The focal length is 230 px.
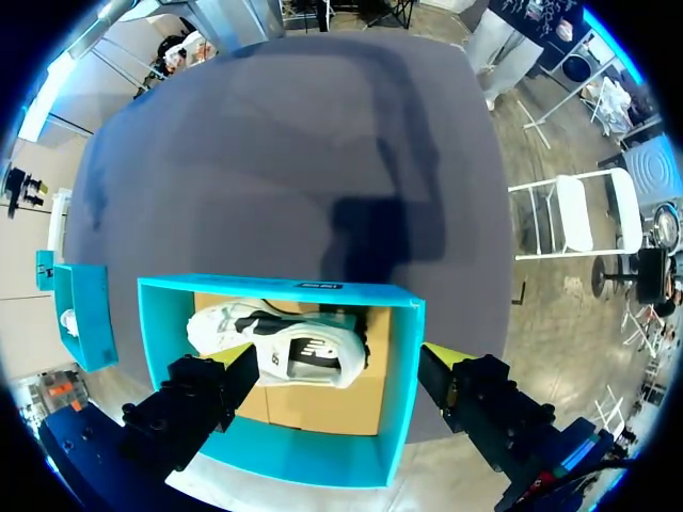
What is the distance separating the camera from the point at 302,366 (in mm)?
295

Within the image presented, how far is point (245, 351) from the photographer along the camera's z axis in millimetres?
94

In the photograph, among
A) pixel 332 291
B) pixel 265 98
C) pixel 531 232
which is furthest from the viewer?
pixel 531 232

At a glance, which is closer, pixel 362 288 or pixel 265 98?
pixel 362 288

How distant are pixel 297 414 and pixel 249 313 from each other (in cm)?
21.8

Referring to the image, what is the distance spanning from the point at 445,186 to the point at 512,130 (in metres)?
1.541

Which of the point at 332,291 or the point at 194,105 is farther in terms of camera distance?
the point at 194,105

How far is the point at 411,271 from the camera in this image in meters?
0.342

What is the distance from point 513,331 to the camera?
41.46 inches

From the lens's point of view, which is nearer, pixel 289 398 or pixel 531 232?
pixel 289 398

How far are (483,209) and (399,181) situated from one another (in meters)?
0.163

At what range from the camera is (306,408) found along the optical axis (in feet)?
1.122

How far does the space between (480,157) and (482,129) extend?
77 mm

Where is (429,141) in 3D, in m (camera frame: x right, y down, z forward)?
(0.162, -0.216, 0.344)

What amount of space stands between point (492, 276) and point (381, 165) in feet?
0.899

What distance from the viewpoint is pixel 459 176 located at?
0.340m

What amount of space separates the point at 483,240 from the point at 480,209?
2.18 inches

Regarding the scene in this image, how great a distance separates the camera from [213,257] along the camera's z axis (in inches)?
14.28

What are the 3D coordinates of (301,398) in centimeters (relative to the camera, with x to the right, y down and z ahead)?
(-6.8, 24.4, 34.3)

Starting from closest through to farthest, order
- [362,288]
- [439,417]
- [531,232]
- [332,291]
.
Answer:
[332,291]
[362,288]
[439,417]
[531,232]

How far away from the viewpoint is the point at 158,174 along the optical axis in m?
0.380

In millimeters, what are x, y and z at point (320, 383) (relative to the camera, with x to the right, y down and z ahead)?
(-23, 151, 249)

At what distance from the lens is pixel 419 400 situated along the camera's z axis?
1.095ft
